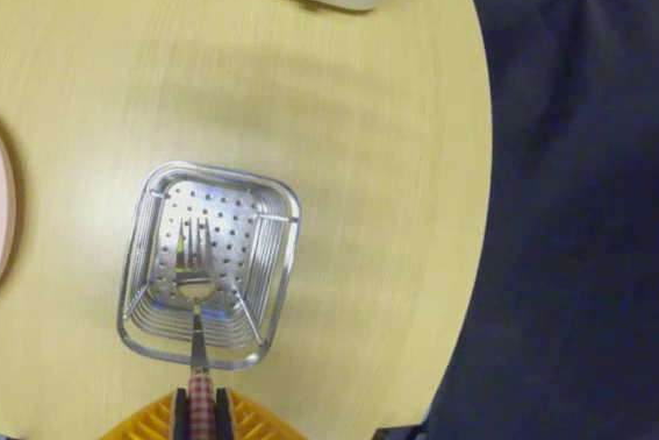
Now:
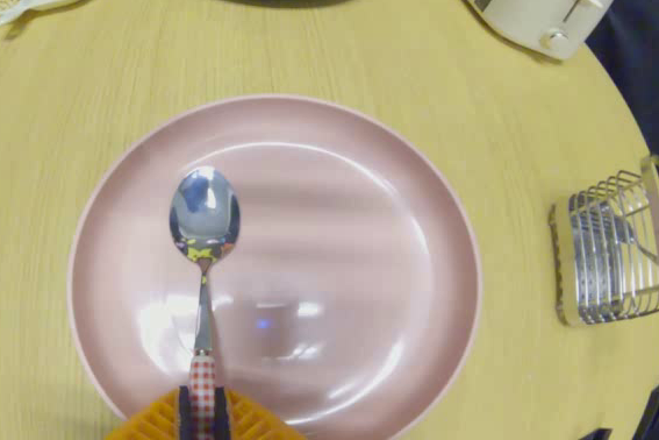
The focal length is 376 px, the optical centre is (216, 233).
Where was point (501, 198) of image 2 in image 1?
[100, 165]
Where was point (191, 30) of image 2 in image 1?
out of view
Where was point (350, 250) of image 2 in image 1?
out of view
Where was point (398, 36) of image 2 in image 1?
out of view
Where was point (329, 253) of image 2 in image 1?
out of view
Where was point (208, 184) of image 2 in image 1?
out of view
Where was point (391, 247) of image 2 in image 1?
out of view
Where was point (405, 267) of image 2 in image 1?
out of view
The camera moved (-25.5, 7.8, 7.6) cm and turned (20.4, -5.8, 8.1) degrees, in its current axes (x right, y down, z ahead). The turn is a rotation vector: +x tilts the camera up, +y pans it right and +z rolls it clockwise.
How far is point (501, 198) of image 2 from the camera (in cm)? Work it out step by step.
In image 1: (100, 165)
Lens distortion: too large to triangulate
Estimated depth: about 20.1 cm
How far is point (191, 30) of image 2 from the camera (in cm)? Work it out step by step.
In image 1: out of view, so can't triangulate
Estimated depth: about 25.5 cm
